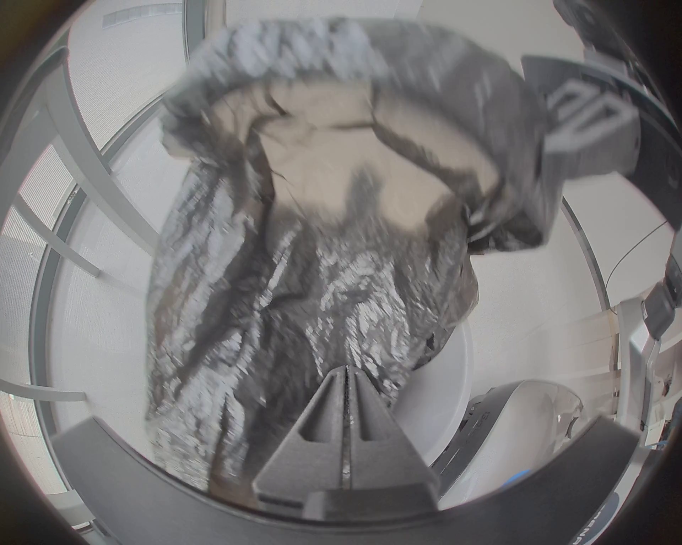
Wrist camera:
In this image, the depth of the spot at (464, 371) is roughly 13 centimeters.
